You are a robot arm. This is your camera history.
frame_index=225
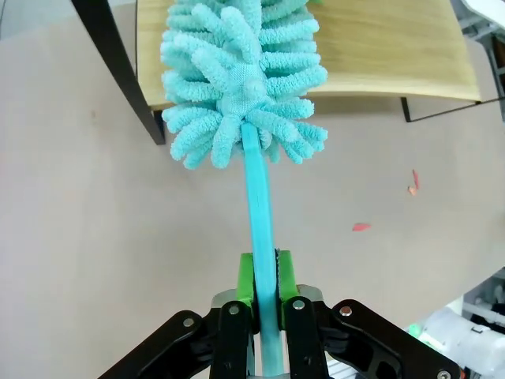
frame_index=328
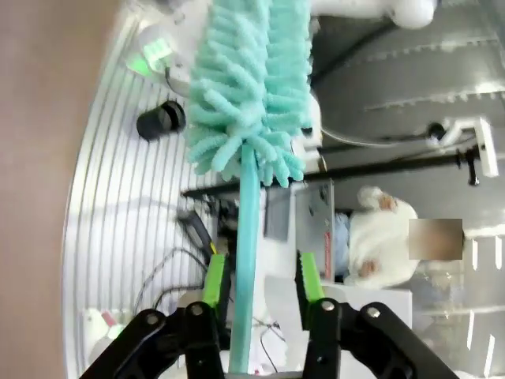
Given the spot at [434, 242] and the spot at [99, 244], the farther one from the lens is the spot at [434, 242].
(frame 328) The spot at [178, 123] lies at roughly 26.9 in from the camera.
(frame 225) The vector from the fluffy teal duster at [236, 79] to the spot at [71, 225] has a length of 12.8 in.
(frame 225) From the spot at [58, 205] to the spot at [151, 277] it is 6.2 in.
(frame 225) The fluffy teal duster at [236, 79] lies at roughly 4.3 in from the camera.
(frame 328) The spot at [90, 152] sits 22.3 in from the camera.
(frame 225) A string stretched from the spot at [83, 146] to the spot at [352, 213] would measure 15.4 in.
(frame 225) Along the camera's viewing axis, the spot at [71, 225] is 12.7 in out.
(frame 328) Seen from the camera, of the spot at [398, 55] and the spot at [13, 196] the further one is the spot at [398, 55].
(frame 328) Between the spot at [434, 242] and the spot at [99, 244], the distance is 57.5 in.
